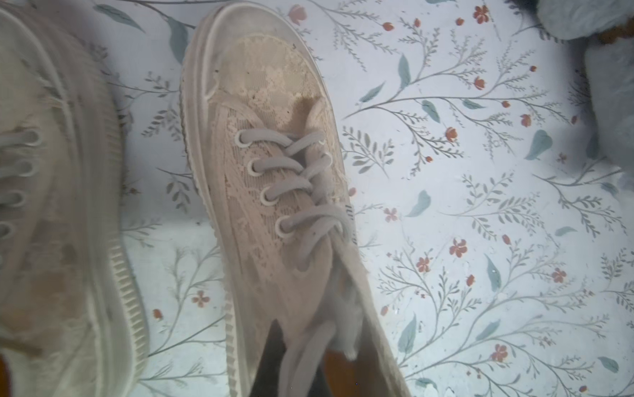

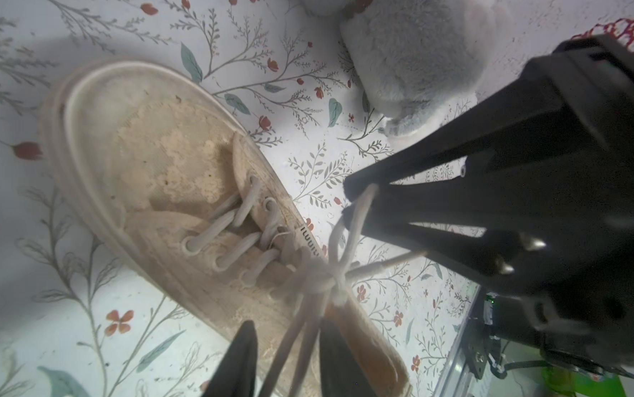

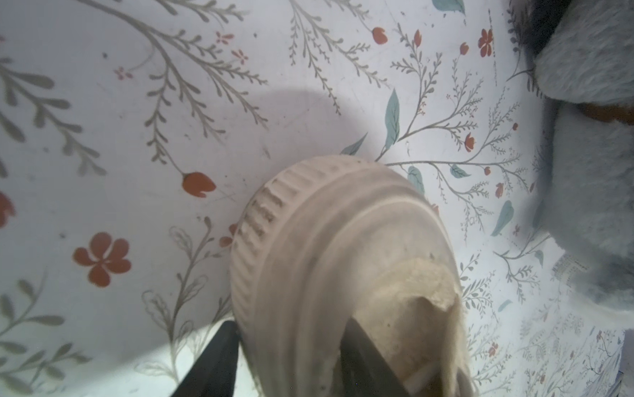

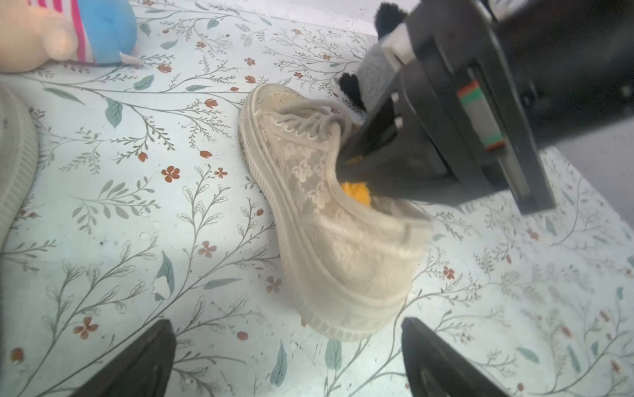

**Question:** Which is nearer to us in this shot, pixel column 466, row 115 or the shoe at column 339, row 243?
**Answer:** pixel column 466, row 115

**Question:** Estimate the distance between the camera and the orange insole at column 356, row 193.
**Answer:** roughly 0.149 metres

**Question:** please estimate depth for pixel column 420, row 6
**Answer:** roughly 0.102 metres

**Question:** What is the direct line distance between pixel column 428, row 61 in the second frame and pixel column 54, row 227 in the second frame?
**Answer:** roughly 0.277 metres

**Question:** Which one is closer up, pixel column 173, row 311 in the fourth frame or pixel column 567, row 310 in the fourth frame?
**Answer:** pixel column 173, row 311 in the fourth frame

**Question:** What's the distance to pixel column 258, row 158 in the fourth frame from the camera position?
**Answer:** roughly 0.207 metres

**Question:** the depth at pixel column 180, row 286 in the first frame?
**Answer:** roughly 0.170 metres

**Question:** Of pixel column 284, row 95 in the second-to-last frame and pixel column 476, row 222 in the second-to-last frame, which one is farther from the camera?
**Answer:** pixel column 476, row 222 in the second-to-last frame

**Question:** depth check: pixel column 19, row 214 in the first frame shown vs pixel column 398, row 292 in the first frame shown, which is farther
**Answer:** pixel column 398, row 292 in the first frame shown

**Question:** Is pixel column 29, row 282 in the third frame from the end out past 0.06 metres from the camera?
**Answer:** yep

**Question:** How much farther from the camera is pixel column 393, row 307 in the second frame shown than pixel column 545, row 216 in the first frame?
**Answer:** 0.049 metres

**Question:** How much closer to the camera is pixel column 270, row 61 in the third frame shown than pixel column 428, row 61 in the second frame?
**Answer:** 0.118 metres

